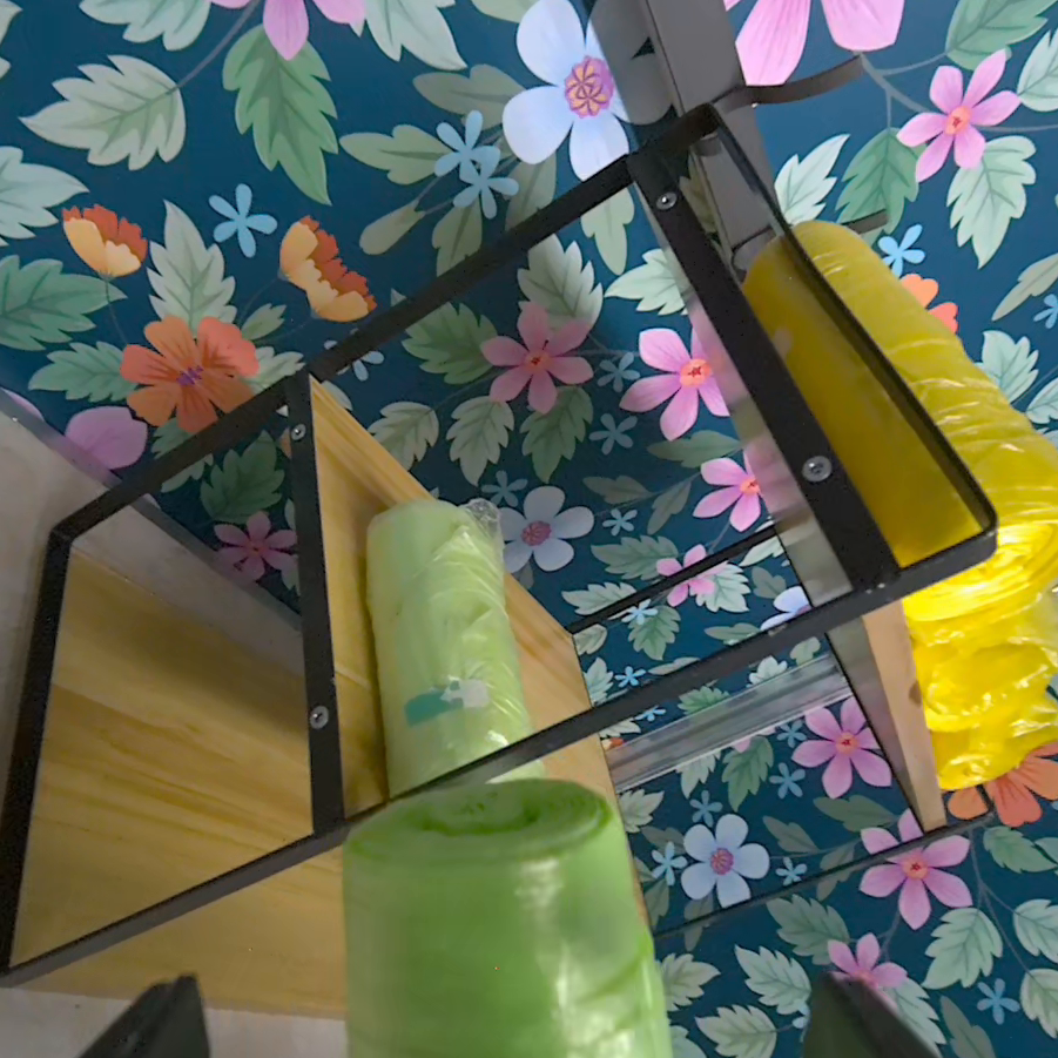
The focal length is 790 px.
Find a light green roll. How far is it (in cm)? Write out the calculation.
Pixel: (453, 702)
Endpoints: (375, 650), (512, 635)
Size in the image = sqrt((512 - 375)^2 + (650 - 635)^2) = 138 px
Actual size: about 5.1 cm
Depth = focal length * actual size / size in the image = 790 * 5.1 / 138 = 29.2 cm
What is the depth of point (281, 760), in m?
0.490
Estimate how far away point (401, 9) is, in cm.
36.5
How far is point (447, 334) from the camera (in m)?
0.488
